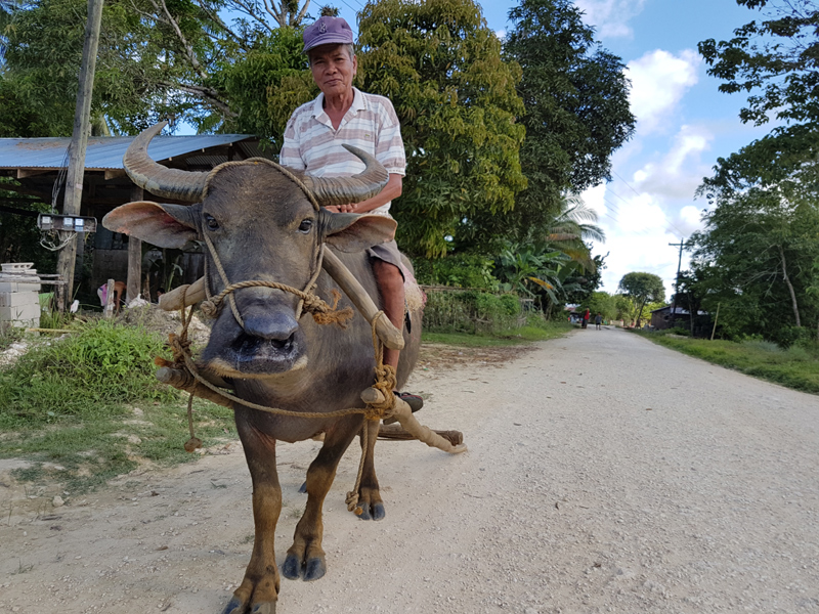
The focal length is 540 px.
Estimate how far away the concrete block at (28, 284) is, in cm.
694.9
